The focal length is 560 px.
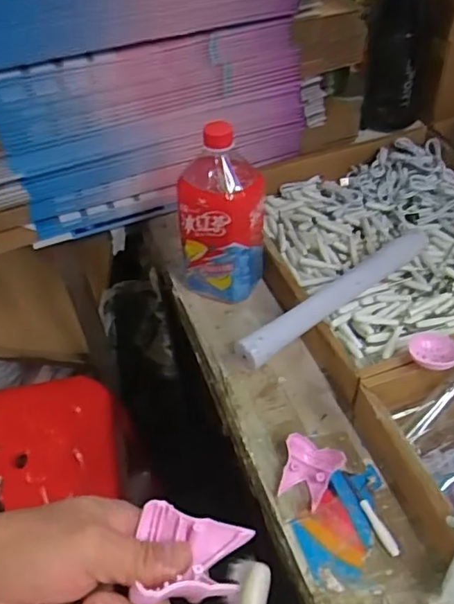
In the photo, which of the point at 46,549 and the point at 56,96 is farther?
the point at 56,96

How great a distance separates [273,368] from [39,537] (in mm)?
384

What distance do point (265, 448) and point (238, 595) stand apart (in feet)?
0.950

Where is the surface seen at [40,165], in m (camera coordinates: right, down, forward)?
(-0.242, -0.177, 0.723)

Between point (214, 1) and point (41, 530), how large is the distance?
0.636 m

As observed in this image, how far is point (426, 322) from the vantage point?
24.25 inches

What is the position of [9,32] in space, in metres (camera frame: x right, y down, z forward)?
(-0.243, -0.300, 0.621)

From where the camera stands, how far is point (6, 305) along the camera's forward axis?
1.157 m

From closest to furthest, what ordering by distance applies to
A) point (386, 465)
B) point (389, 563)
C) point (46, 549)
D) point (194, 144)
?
point (46, 549)
point (389, 563)
point (386, 465)
point (194, 144)

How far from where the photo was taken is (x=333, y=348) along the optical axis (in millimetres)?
583

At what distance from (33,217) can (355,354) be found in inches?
18.56

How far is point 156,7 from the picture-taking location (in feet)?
2.161

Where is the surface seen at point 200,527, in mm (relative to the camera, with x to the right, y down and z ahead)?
(-14, 119, 294)

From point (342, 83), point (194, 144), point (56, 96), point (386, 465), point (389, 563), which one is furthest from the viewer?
point (342, 83)

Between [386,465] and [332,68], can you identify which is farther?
[332,68]

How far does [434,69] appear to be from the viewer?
86.4 centimetres

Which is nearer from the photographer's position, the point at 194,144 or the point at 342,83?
the point at 194,144

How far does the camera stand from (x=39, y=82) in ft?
2.183

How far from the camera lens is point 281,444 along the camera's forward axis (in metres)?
0.553

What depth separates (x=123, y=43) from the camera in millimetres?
675

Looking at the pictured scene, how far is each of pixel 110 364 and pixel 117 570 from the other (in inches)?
31.28

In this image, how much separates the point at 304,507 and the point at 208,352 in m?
0.208

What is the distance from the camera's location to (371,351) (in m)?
0.593
